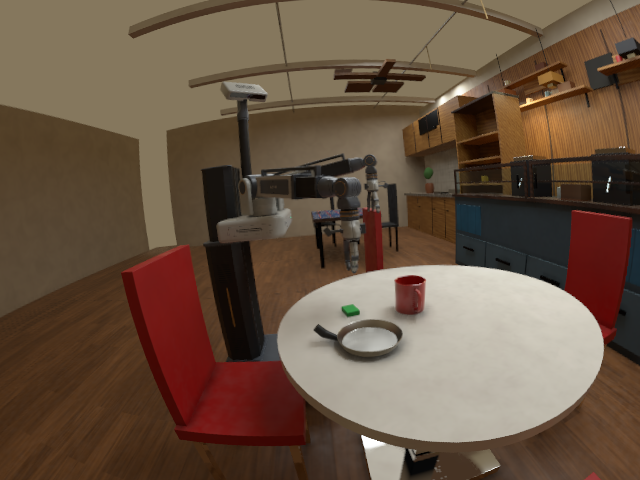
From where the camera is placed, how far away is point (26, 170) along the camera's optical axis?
2802mm

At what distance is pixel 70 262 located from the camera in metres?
4.04

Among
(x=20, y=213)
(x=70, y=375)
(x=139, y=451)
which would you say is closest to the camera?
(x=139, y=451)

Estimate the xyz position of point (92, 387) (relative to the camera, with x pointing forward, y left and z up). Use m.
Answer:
(1.281, 1.622, -1.051)

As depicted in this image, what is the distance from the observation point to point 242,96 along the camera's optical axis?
1181 millimetres

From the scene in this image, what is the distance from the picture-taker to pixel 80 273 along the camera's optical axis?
170.21 inches

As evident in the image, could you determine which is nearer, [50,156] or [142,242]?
[50,156]

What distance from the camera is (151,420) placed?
111.4cm

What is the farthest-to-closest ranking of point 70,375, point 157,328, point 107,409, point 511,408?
point 70,375 → point 107,409 → point 157,328 → point 511,408

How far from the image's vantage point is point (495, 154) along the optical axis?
125.71 inches

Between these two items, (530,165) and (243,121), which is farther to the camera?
(530,165)

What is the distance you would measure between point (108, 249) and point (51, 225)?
6.414 feet

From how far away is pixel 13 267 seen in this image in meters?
2.51

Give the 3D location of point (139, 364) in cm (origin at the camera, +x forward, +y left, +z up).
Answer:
(166.3, 140.1, -96.6)

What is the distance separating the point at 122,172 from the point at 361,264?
6.79m

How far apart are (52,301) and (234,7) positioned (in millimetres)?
5006

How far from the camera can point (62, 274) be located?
376.4 centimetres

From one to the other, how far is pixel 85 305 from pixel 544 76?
22.411 ft

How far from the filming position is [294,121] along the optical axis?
6921 mm

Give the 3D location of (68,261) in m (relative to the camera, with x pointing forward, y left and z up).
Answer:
(3.983, 5.183, -0.443)

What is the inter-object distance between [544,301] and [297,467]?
0.99 meters

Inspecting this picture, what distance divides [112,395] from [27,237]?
4288 mm

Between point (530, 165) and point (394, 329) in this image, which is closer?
point (394, 329)
